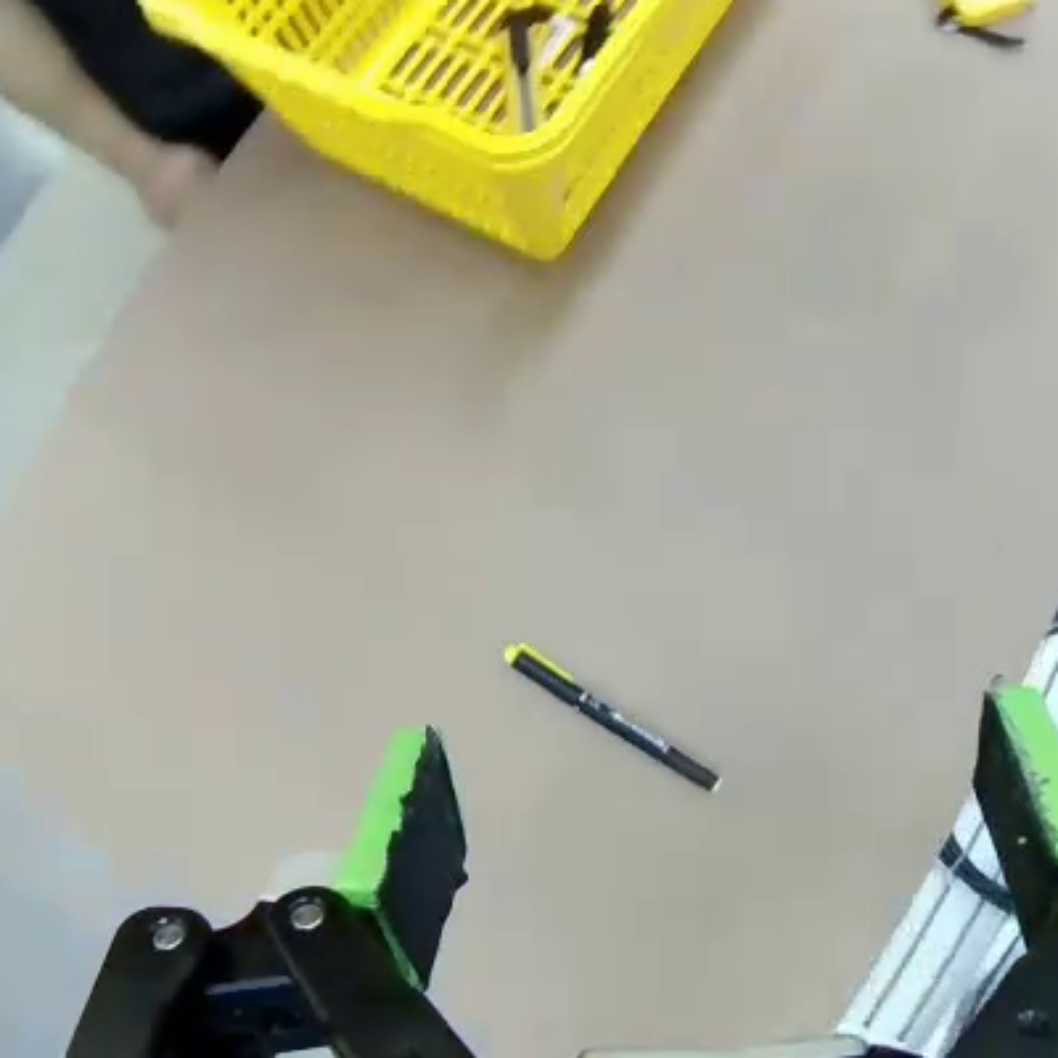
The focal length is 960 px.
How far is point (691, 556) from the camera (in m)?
0.522
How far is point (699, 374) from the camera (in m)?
0.548
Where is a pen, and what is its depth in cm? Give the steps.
Location: (609, 718)
Edges: (507, 648), (716, 787)
Span in pixels = sqrt((716 - 507)^2 + (787 - 648)^2) = 251 px
Physical span ≈ 13.4 cm
Distance = focal length * physical span / span in pixels = 960 * 13.4 / 251 = 51.3 cm
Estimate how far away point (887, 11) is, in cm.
61.2
